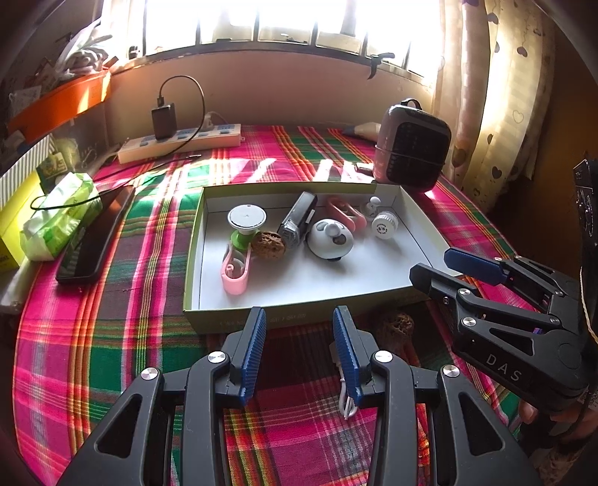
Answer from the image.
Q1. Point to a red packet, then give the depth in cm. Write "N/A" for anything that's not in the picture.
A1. N/A

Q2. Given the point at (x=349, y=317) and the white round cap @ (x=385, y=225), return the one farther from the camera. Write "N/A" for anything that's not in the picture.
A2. The white round cap @ (x=385, y=225), it's more distant.

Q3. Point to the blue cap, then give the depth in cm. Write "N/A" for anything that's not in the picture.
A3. N/A

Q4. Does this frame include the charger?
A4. Yes.

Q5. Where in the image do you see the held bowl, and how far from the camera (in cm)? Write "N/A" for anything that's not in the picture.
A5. N/A

